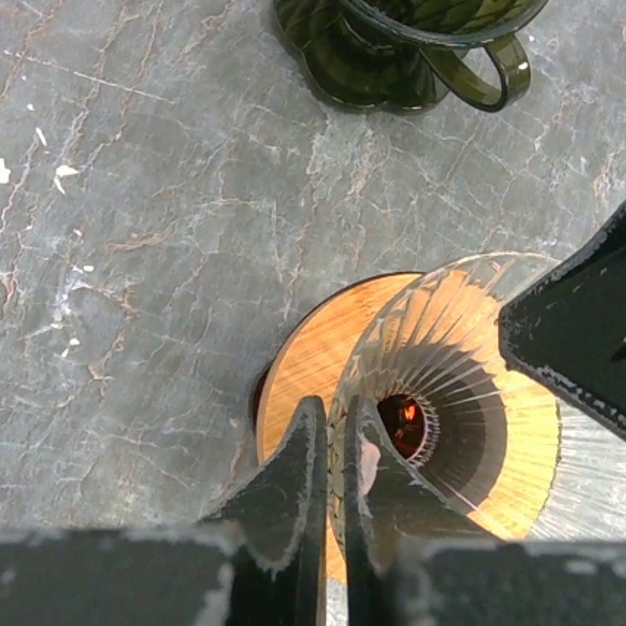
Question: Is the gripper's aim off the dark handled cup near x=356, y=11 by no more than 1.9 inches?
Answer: yes

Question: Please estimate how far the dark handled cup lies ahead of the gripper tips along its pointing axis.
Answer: Approx. 5.7 inches.

